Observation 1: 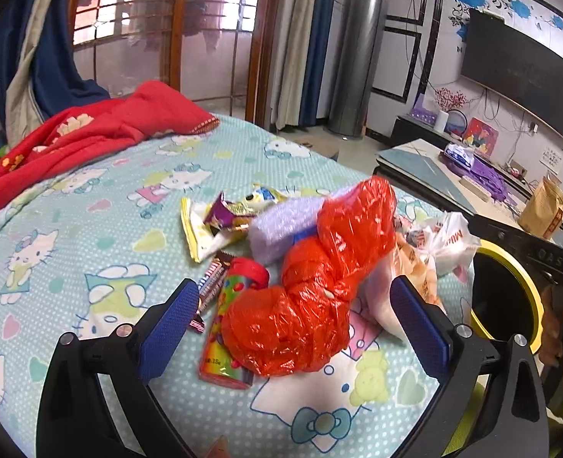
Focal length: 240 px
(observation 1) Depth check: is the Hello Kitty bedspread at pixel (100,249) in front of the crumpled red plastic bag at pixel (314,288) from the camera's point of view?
nope
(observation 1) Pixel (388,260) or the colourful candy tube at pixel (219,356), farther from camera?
pixel (388,260)
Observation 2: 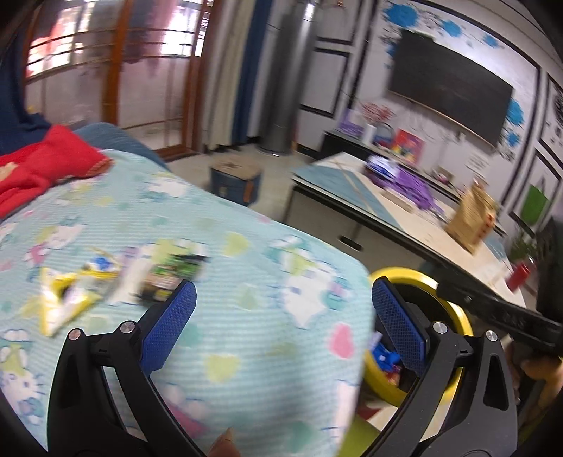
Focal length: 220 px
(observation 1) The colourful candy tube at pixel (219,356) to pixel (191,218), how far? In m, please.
0.131 m
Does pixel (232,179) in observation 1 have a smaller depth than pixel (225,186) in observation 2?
yep
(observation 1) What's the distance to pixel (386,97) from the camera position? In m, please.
2.014 m
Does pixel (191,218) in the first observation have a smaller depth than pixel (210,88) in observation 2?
yep
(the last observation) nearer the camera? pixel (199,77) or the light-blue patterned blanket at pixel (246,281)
the light-blue patterned blanket at pixel (246,281)
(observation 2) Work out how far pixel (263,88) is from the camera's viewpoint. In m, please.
2.038 m
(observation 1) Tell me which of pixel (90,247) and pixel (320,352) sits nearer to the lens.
pixel (320,352)
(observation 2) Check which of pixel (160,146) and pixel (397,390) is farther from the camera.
pixel (160,146)
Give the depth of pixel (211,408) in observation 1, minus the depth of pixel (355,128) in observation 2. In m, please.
-1.818 m
